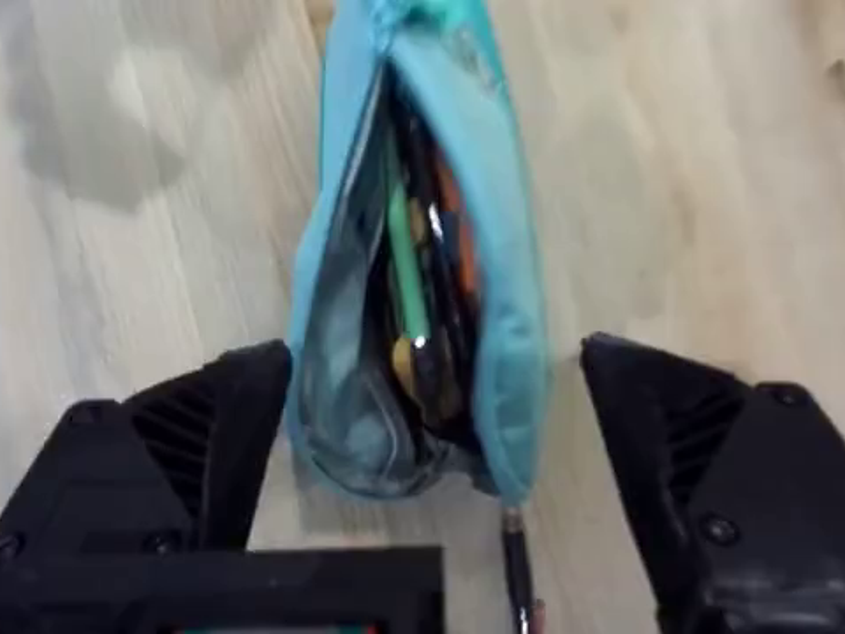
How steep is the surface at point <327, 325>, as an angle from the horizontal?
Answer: approximately 65°
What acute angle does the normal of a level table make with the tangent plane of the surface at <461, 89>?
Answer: approximately 28°
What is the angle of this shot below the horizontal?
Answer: approximately 85°
